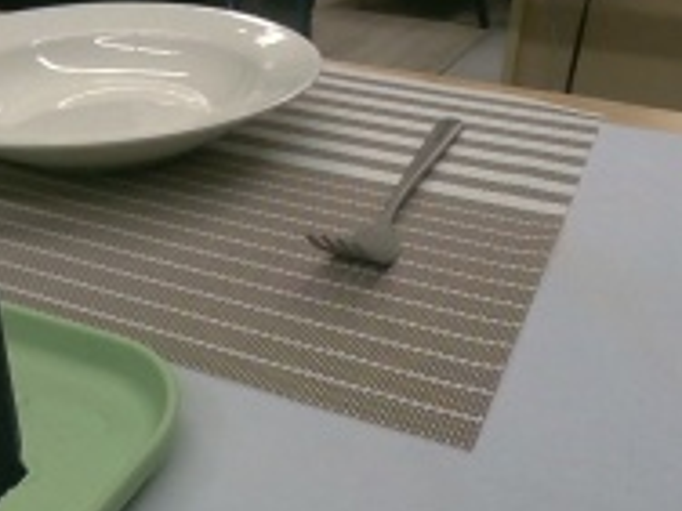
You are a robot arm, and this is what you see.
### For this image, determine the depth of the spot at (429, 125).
about 42.5cm

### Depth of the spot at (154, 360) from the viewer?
about 22.0cm

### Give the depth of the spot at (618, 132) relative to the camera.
about 42.1cm

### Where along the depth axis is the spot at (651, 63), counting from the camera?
about 149.9cm

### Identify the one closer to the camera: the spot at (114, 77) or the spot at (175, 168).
the spot at (175, 168)

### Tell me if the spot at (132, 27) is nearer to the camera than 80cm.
yes

